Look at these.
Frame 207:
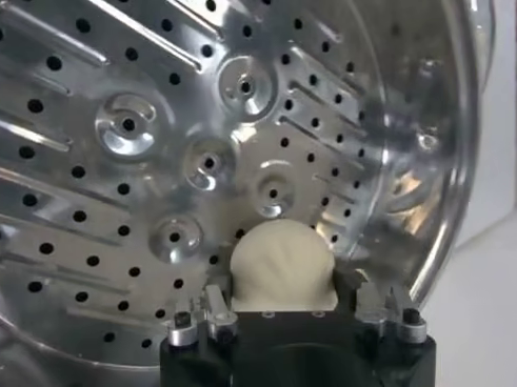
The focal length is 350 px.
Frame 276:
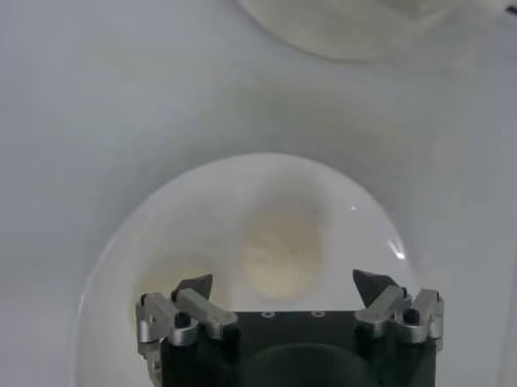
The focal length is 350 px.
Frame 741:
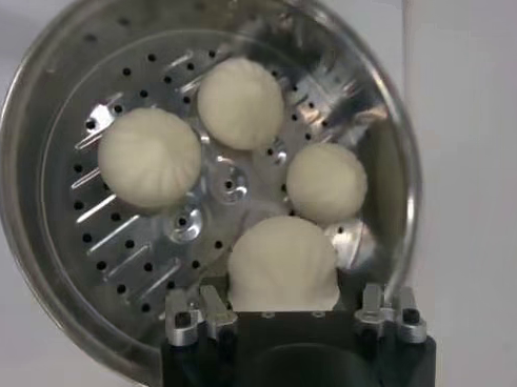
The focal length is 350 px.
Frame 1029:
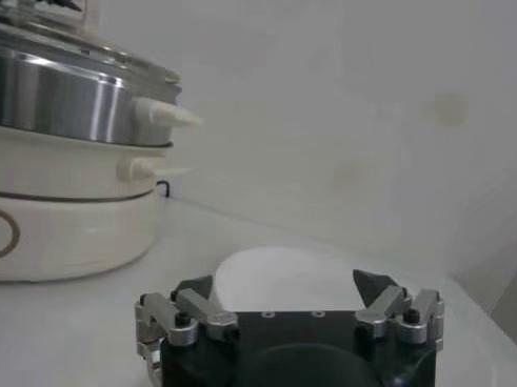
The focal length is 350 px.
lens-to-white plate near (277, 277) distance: 0.468 metres.
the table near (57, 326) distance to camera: 0.297 metres.
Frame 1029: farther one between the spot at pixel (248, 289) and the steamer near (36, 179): The spot at pixel (248, 289).
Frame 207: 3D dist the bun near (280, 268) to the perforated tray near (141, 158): 0.108 metres.
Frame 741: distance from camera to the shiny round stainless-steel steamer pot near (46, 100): 0.231 metres.
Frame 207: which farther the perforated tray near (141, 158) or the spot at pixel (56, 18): The perforated tray near (141, 158).
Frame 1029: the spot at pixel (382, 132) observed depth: 0.680 metres.
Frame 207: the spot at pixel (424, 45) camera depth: 0.197 metres.
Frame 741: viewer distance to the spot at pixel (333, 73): 0.317 metres.
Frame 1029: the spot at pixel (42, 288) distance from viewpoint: 0.344 metres.
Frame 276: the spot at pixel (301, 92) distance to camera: 0.339 metres.
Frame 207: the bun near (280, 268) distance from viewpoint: 0.222 metres.
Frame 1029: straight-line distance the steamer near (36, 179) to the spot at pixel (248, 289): 0.247 metres.
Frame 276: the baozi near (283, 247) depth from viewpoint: 0.323 metres.
